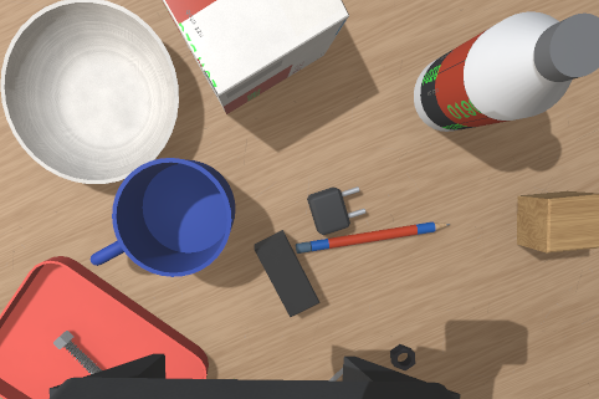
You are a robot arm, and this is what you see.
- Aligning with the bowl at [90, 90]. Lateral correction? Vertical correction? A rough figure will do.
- Left by 14cm; up by 13cm
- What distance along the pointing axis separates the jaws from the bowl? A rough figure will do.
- 23cm
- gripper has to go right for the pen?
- Yep
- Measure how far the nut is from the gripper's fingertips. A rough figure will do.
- 28cm
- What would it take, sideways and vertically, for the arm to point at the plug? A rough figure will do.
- Right by 6cm; up by 4cm
